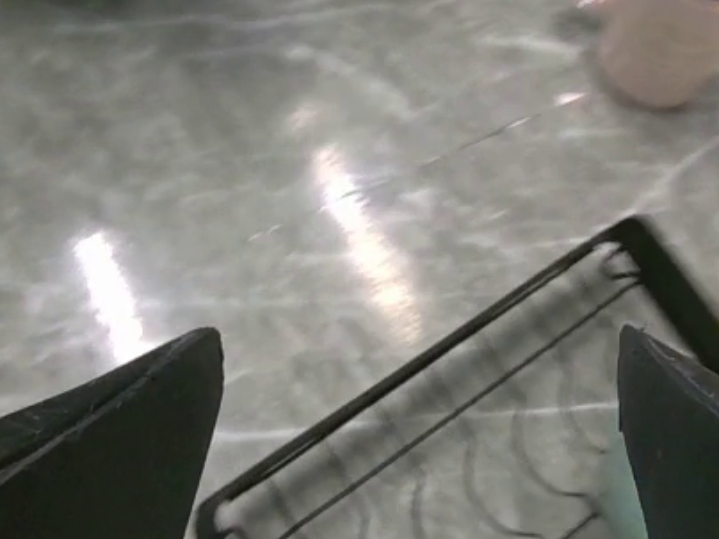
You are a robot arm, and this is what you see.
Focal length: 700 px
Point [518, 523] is 2.2 cm above the counter.
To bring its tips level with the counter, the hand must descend 27.8 cm.
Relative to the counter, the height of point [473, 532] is 2.2 cm.
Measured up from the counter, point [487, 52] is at 0.0 cm.
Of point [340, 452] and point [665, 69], point [340, 452] is lower.
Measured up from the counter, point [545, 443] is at 2.0 cm.
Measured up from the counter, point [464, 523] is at 2.2 cm.
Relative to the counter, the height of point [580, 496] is 2.1 cm.
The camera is 42.6 cm above the counter.
